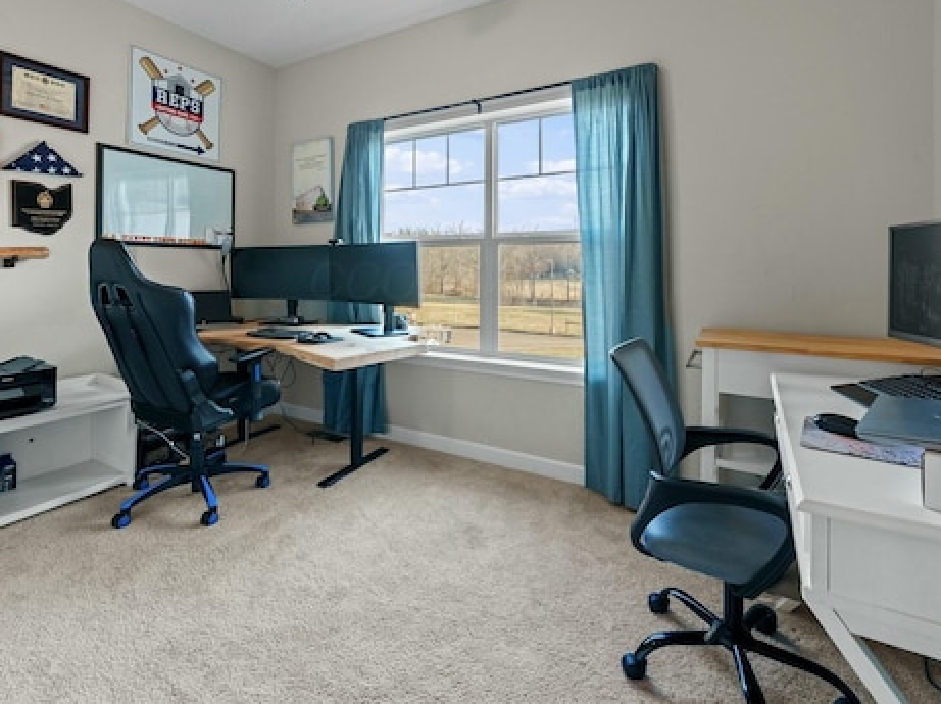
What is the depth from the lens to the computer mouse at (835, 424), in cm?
115.0
